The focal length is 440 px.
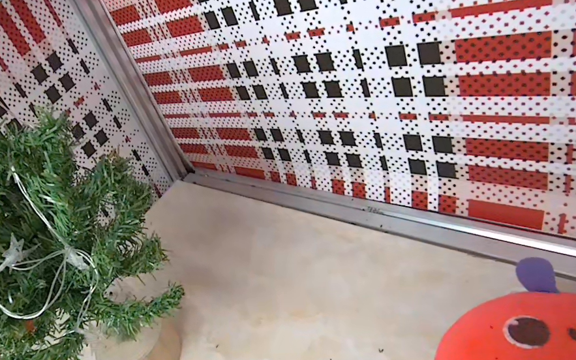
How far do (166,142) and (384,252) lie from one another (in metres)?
0.45

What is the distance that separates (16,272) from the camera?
316mm

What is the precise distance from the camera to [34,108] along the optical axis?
62.7 cm

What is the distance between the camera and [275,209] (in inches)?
25.57

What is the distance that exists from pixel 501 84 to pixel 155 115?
521 millimetres

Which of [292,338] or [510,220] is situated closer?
[292,338]

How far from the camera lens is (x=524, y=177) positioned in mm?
517

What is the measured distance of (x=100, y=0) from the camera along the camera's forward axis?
0.67 meters

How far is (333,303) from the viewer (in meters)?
0.50

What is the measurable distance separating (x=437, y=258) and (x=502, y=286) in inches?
2.43

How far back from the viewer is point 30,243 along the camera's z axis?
332mm

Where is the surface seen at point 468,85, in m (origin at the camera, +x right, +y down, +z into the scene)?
(0.153, -0.075, 0.482)

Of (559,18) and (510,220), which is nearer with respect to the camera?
(559,18)

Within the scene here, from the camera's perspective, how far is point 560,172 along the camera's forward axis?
49.4 cm

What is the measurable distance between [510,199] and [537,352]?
0.25 m

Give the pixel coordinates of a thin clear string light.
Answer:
[14,253]

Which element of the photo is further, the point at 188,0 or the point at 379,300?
the point at 188,0

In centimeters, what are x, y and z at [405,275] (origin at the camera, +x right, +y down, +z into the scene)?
(11.6, 9.7, 50.4)
